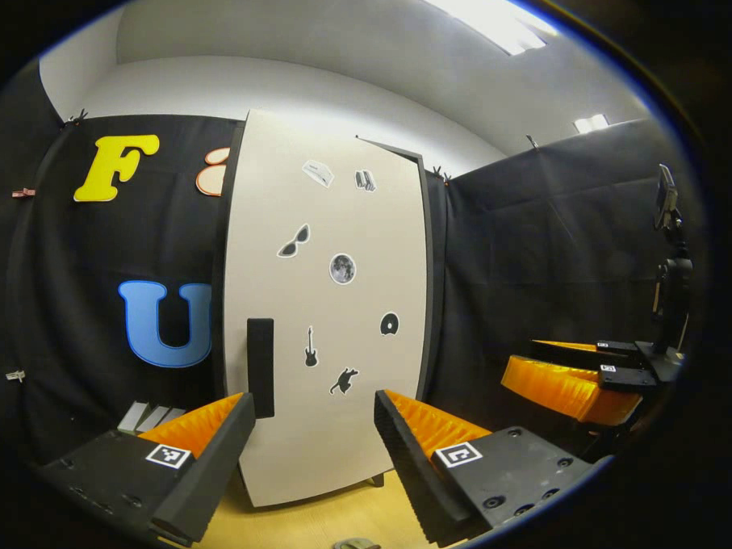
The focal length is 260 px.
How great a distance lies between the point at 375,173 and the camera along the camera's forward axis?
441 millimetres

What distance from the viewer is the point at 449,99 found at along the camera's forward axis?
1484 millimetres

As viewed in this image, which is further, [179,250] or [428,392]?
[428,392]

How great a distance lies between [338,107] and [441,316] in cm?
133.7

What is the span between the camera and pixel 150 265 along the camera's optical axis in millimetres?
589

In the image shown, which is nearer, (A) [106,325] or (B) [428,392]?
(A) [106,325]

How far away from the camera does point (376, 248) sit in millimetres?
427

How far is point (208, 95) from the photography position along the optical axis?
73.0 centimetres

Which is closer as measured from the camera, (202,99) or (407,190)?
(407,190)

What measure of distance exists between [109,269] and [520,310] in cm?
153.4

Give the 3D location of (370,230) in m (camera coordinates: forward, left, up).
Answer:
(0.423, -0.008, 0.082)

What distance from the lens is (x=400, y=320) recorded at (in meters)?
0.443

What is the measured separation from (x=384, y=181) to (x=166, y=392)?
920 millimetres

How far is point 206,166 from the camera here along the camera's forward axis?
713 mm

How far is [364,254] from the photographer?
41.3 cm

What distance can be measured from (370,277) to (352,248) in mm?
60

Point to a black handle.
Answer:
(261, 366)

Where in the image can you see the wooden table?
(315,525)

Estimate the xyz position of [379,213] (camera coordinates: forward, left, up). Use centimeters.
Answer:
(43.6, -2.6, 11.9)
